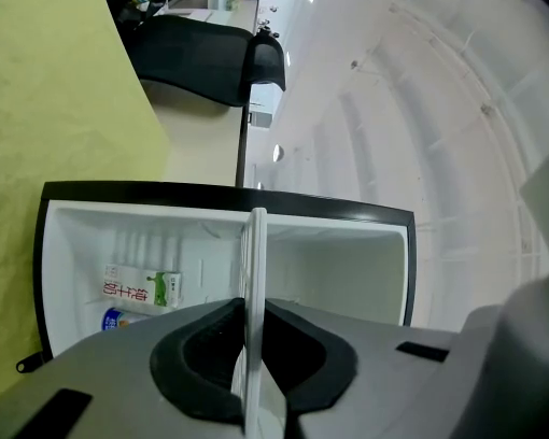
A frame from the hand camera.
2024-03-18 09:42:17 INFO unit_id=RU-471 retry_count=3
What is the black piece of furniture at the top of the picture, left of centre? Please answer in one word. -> Chair
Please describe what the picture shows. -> The picture shows a sideways view of a gripper in front of an open, white-lined compartment with a dark rim that holds a white carton with red lettering and a blue item, with a black chair and a pale ceiling beyond.
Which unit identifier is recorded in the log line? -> The recorded unit identifier is RU-471.
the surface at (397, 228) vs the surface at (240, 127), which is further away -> The surface at (240, 127).
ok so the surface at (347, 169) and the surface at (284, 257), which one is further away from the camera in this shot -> The surface at (347, 169).
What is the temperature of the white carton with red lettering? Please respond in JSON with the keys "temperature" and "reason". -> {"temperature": null, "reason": "The temperature cannot be determined from a photograph."}
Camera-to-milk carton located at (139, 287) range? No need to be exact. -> Roughly 17 cm.
